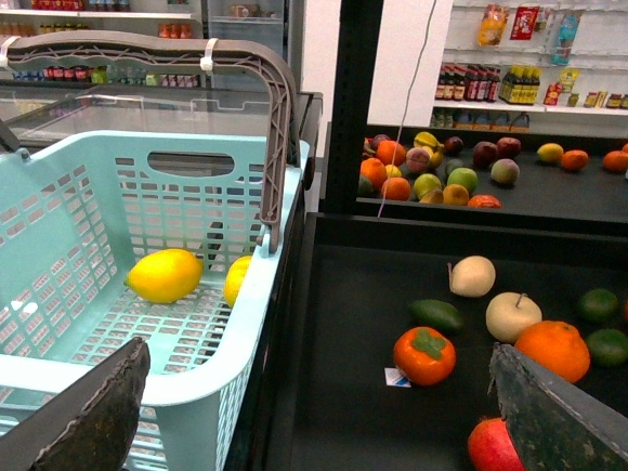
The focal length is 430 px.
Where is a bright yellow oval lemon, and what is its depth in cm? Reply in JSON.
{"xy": [165, 275], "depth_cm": 49.5}
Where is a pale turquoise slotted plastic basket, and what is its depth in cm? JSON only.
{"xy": [64, 217], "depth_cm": 46.6}
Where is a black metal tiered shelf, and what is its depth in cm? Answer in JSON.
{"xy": [368, 432], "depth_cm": 56.7}
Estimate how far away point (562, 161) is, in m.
1.502
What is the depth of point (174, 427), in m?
0.215
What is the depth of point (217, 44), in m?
0.278
